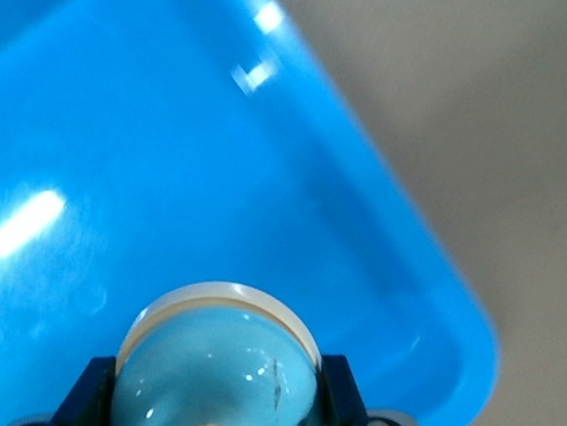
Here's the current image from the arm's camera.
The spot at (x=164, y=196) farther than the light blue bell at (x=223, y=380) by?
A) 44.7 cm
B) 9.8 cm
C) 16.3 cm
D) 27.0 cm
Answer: B
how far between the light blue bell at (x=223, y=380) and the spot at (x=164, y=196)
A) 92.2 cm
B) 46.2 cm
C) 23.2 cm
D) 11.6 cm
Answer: D
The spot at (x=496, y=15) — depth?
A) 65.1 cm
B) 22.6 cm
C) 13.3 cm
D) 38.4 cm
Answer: B
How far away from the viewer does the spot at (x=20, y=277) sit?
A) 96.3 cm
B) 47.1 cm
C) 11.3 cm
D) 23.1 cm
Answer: D
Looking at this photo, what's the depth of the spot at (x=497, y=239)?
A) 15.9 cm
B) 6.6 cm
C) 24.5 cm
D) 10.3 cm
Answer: C
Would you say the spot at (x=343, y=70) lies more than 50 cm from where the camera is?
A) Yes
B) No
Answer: B
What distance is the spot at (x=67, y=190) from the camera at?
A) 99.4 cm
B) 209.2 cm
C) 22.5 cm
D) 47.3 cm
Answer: C
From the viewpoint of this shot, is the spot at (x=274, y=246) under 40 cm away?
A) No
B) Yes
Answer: B
